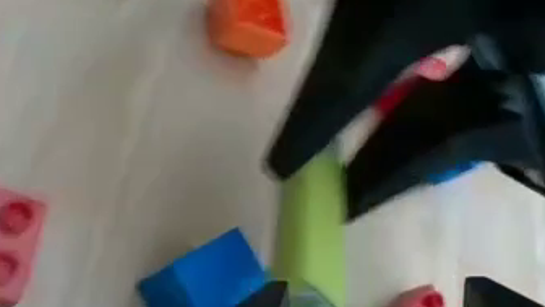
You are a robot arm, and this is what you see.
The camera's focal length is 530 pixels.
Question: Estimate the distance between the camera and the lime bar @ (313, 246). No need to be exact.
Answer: Roughly 14 cm.

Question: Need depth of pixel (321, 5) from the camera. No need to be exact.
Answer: Roughly 33 cm.

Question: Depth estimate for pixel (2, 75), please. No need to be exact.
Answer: Roughly 19 cm.

